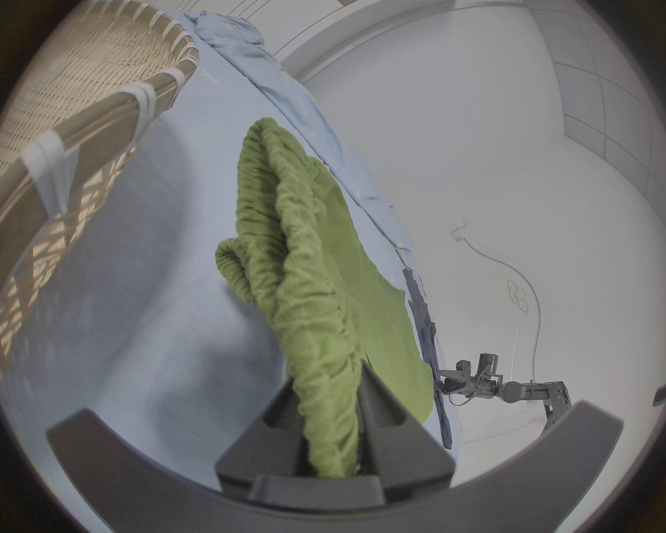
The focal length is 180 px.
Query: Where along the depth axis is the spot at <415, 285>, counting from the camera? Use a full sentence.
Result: The spot at <415, 285> appears at a camera distance of 73.1 centimetres.
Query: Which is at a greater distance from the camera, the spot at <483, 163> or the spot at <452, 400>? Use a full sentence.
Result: Of the spot at <483, 163> and the spot at <452, 400>, the one farther from the camera is the spot at <483, 163>.
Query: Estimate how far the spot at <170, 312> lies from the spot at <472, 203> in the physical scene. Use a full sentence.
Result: In the real scene, the spot at <472, 203> and the spot at <170, 312> are separated by 183.5 centimetres, point to point.
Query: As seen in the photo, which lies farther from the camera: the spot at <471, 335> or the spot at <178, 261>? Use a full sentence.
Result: Of the spot at <471, 335> and the spot at <178, 261>, the one sitting further away is the spot at <471, 335>.
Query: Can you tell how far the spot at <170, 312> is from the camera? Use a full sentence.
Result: Judging by eye, the spot at <170, 312> is 7.2 centimetres from the camera.
